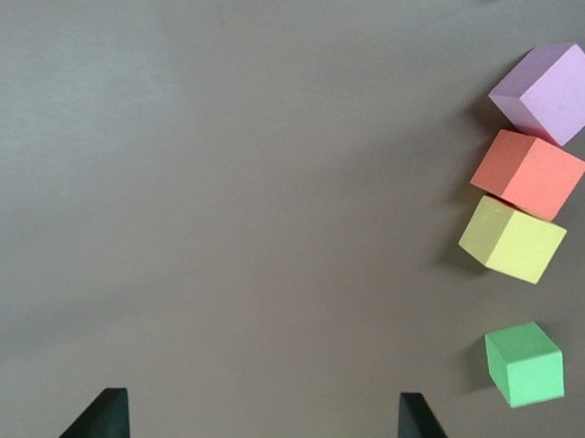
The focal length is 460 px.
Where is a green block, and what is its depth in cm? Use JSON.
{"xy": [525, 361], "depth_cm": 48.5}
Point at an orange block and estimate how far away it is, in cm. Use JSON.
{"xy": [528, 171], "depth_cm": 40.9}
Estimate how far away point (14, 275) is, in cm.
47.5
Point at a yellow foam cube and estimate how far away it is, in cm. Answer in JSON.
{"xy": [512, 242], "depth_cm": 43.1}
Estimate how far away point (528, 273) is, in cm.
44.4
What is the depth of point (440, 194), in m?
0.476
